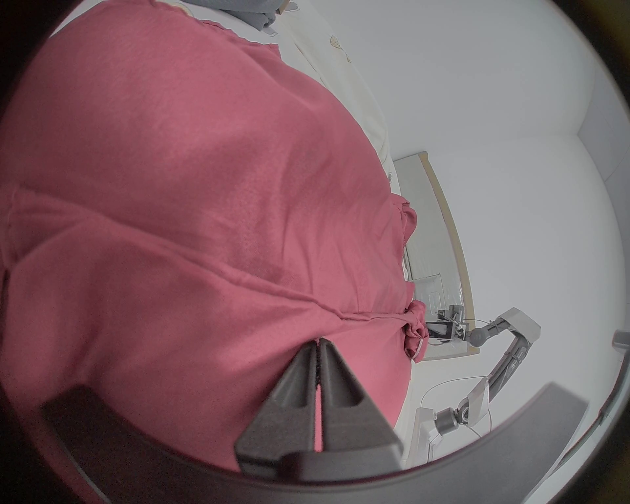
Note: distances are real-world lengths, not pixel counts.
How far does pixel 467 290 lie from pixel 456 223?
0.480 meters

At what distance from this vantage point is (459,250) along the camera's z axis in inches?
35.60

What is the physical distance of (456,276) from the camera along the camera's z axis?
2.864 ft

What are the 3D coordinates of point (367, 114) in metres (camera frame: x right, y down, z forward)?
(0.146, -0.380, 0.376)

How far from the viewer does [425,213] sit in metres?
1.051

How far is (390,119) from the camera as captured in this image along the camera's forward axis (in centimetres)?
83.7

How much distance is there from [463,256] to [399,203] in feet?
3.066

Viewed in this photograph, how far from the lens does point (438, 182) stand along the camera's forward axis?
1045mm

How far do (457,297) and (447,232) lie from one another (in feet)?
1.420

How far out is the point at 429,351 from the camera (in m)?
0.839

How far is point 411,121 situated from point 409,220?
93.2cm

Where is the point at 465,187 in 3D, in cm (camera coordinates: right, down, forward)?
(117.8, -50.9, 99.5)

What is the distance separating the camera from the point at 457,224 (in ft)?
3.247

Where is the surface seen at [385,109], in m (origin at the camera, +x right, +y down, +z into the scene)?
(0.417, -0.841, 0.769)

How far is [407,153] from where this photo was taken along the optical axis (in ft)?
3.752

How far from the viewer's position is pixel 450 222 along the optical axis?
966mm
